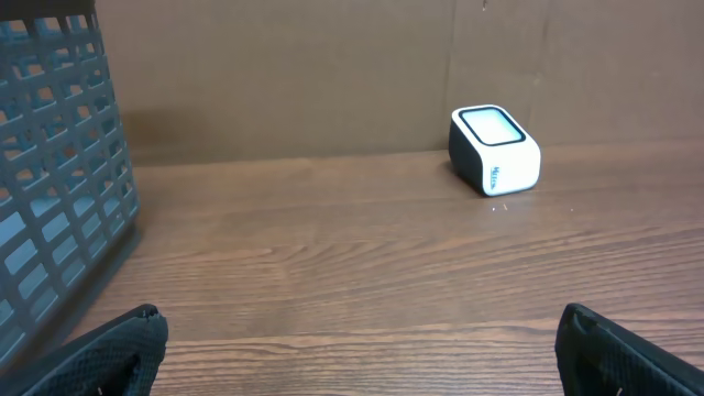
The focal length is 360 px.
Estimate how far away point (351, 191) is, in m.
0.511
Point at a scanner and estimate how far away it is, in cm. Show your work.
Location: (496, 149)
Endpoints: (450, 155), (537, 144)
Size in the image = sqrt((537 - 450)**2 + (155 - 144)**2) = 88 px
Real size ~ 11.7 cm
Distance from the camera = focal length * real size / size in the image = 360 * 11.7 / 88 = 47.9 cm
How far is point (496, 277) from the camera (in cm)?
34.7
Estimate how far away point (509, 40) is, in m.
0.545
